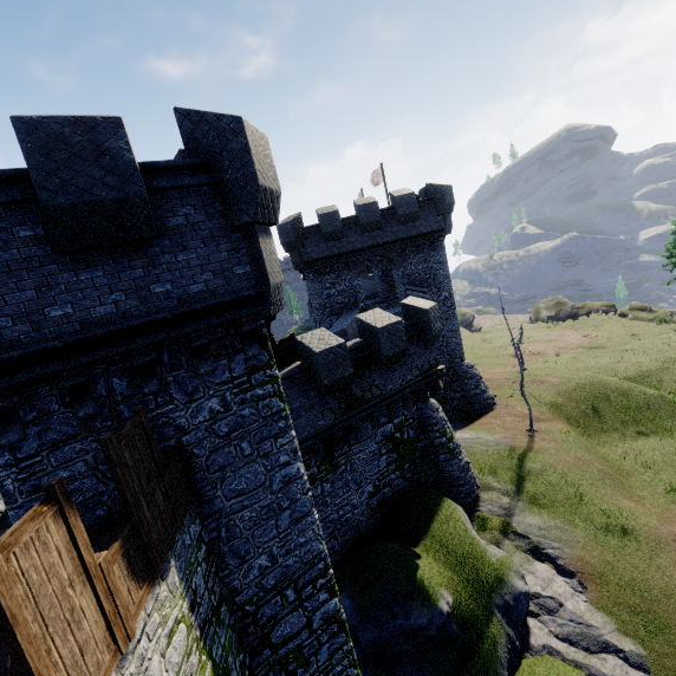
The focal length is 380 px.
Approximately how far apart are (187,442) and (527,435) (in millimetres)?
21048

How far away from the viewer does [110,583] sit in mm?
4402

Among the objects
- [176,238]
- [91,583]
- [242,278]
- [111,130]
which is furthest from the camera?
[242,278]

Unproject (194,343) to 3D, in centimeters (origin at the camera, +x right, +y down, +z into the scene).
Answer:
(-264, 9, 695)

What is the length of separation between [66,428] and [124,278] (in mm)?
2637

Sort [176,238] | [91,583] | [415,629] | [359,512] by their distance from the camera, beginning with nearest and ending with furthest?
[91,583], [176,238], [415,629], [359,512]

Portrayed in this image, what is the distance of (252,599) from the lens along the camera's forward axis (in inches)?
322

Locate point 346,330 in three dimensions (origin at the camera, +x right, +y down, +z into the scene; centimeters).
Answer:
(48, -43, 2009)

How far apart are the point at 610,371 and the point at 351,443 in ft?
90.2

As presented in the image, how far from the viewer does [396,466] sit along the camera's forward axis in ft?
57.7

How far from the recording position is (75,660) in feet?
12.4

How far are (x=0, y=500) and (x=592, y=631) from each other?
29.3 m

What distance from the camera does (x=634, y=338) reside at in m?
43.2

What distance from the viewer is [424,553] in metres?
15.0

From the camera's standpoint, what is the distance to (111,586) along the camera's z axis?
4.41 meters

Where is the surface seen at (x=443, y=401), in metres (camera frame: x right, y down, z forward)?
(7.51, 4.46, 27.02)

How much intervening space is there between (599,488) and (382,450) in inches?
409

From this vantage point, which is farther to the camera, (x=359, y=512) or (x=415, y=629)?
(x=359, y=512)

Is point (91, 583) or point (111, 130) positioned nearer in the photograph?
point (91, 583)

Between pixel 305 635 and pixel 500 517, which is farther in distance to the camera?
pixel 500 517

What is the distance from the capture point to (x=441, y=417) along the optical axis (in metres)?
18.4

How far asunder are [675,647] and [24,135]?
20.0m

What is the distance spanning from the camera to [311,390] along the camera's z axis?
14.3m
